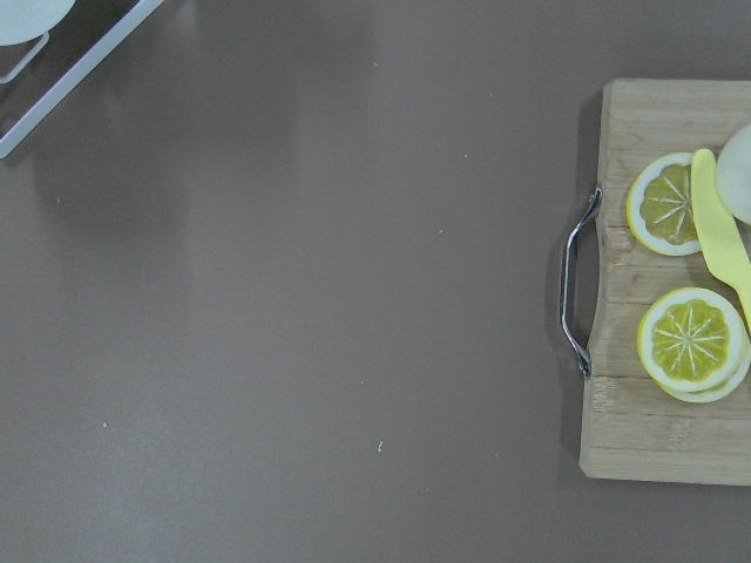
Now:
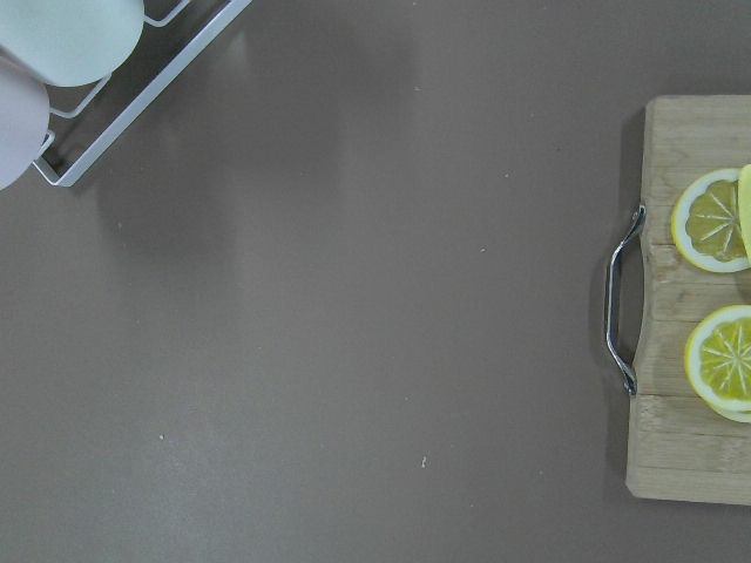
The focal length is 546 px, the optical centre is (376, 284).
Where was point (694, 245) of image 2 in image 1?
[647, 228]
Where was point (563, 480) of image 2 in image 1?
[518, 462]
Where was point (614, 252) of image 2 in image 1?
[570, 235]
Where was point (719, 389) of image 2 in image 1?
[670, 370]
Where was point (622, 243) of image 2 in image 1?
[578, 225]
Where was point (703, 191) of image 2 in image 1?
[657, 175]
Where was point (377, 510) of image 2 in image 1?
[332, 496]
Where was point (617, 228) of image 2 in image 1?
[574, 210]
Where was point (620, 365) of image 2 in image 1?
[575, 347]
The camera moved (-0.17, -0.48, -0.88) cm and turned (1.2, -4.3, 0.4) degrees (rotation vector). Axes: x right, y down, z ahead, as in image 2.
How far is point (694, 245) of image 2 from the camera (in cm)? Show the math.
Same point in image 1: (647, 228)
Lens distortion: small
Without the rotation = (647, 228) rotated by (-1.2, 4.3, -0.4) degrees = (699, 235)
Parallax in y = 235 − 245 = -10 px
Pixels from centre = 235 − 284 = -49 px
Depth = (focal length × move down − pixels from centre × move ahead) / parallax = (546 × (-0.48) − (-49) × (-0.88)) / (-10) = (-262.08 − 43.12) / (-10) = -305.2 / (-10) = 30.5 cm
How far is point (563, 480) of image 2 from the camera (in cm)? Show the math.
Same point in image 1: (518, 462)
Lens distortion: small
Without the rotation = (518, 462) rotated by (-1.2, 4.3, -0.4) degrees = (565, 478)
Parallax in x = 565 − 563 = 2 px, too small to triangulate
Depth ≈ 34.5 cm
